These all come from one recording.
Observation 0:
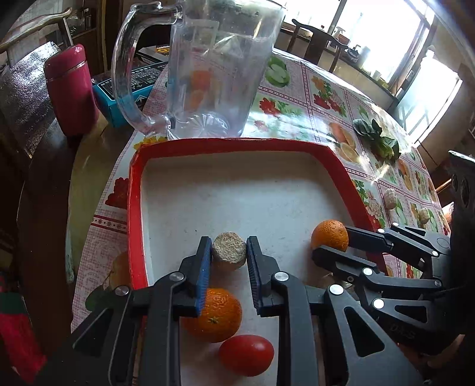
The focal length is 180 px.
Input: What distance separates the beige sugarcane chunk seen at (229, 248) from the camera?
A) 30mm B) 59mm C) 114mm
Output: C
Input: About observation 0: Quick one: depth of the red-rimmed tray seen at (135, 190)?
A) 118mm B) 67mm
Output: A
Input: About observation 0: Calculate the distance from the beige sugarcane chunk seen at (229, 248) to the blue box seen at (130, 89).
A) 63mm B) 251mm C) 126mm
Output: C
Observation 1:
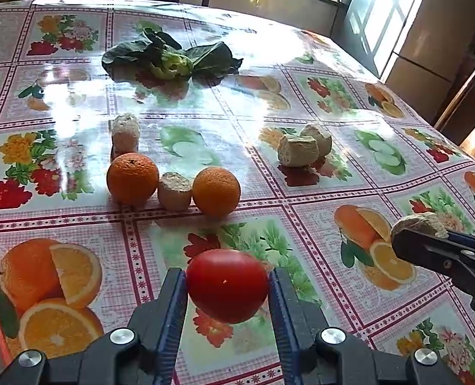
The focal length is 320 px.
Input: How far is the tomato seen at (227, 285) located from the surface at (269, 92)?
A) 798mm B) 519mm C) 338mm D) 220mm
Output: C
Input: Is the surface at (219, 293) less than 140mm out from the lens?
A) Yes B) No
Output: A
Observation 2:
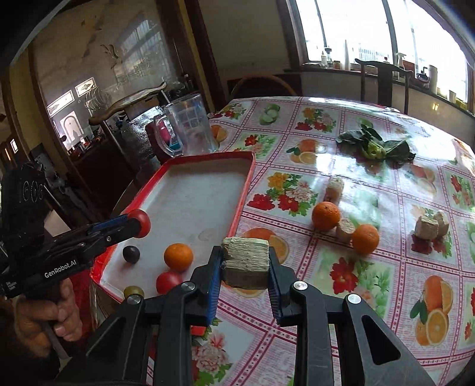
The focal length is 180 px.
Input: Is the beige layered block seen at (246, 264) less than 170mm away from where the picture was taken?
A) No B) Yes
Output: B
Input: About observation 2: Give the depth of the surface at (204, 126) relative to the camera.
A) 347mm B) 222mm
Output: A
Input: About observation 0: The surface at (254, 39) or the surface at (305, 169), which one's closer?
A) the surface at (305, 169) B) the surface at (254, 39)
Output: B
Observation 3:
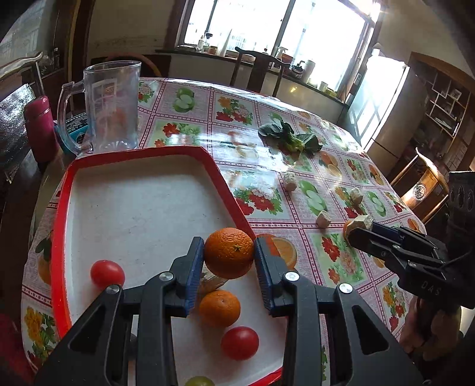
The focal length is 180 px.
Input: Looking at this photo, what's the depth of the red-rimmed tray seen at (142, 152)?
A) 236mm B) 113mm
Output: A
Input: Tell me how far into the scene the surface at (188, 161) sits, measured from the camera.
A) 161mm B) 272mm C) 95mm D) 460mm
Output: B
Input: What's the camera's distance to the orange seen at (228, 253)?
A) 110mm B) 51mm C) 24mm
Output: A
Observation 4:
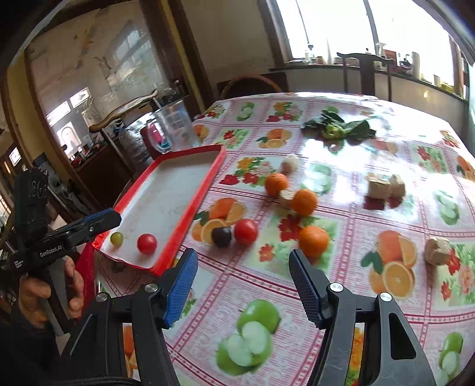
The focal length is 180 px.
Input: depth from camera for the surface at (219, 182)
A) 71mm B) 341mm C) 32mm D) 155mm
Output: B
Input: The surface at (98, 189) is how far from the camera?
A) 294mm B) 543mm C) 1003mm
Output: C
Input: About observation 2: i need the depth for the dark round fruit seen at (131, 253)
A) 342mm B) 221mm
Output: B
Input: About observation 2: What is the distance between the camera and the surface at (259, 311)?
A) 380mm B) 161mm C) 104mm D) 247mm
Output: B
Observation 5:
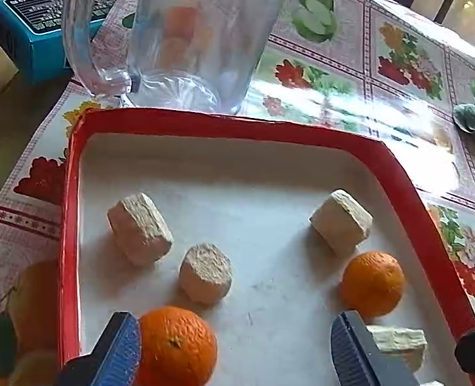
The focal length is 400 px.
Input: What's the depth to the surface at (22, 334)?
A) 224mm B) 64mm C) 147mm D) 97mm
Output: C
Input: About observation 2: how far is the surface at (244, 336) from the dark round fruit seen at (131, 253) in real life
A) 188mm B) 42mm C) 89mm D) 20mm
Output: A
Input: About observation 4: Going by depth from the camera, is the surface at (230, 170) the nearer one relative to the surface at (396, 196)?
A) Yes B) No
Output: B
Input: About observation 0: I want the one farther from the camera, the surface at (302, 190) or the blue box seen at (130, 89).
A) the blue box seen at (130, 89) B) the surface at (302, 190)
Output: B
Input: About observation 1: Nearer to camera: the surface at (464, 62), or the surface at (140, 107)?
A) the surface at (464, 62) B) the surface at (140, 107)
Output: B
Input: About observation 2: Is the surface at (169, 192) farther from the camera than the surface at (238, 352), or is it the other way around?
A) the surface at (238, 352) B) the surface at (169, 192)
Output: B
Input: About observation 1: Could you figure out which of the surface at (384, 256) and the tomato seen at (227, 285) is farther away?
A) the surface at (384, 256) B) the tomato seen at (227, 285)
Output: A
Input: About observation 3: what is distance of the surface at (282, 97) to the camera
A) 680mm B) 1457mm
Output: B
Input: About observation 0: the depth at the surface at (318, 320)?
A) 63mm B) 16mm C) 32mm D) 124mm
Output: A
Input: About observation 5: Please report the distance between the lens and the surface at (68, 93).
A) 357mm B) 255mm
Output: B
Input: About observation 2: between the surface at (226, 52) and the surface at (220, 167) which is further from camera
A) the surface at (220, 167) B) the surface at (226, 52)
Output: B
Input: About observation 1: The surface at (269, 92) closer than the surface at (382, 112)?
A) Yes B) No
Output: A
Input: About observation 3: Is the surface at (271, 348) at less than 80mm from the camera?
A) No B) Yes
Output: A
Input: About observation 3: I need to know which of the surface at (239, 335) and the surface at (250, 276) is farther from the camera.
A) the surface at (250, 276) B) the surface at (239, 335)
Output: A
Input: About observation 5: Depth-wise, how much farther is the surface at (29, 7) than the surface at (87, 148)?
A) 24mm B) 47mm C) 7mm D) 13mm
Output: B
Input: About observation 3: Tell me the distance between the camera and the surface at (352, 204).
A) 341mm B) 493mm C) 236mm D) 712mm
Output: A
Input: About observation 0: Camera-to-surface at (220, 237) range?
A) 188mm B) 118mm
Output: B
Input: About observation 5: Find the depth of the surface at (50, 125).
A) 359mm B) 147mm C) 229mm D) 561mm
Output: C
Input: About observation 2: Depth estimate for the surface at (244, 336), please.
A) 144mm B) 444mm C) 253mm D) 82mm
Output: A
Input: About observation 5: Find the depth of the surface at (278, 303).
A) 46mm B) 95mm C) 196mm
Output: C
